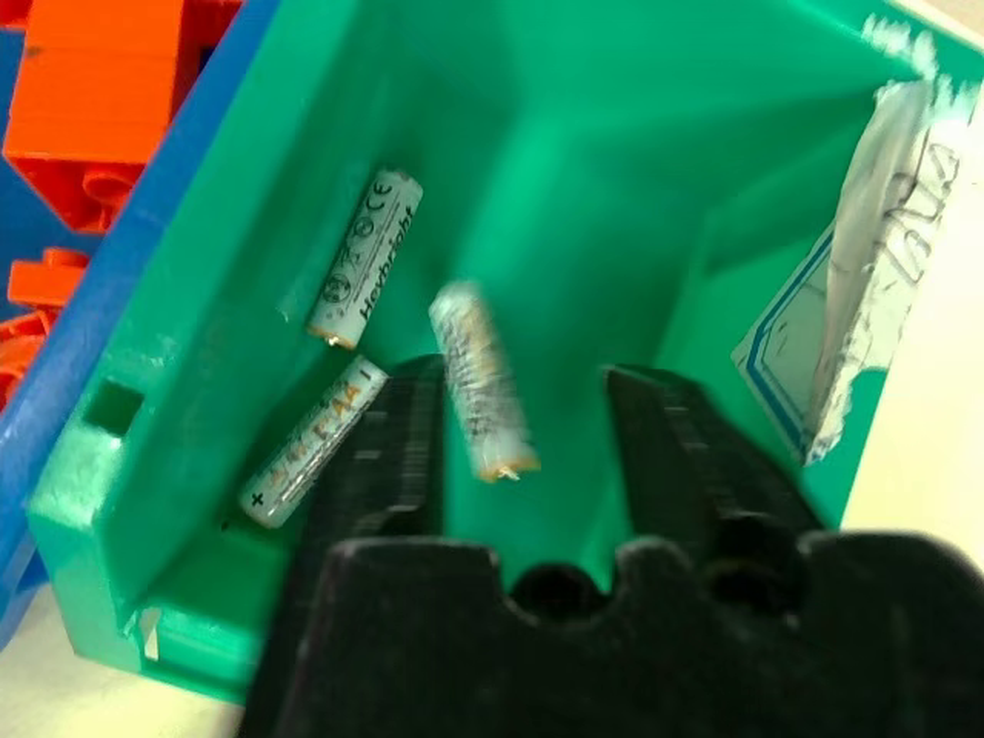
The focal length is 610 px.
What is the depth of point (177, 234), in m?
0.088
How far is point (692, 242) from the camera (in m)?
0.180
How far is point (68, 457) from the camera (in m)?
0.080
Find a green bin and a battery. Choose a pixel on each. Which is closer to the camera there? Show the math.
Green bin: at (545, 154), depth ≈ 17.5 cm
Battery: at (377, 231), depth ≈ 15.3 cm
Compare the depths: 15.3 < 17.5
Closer: battery
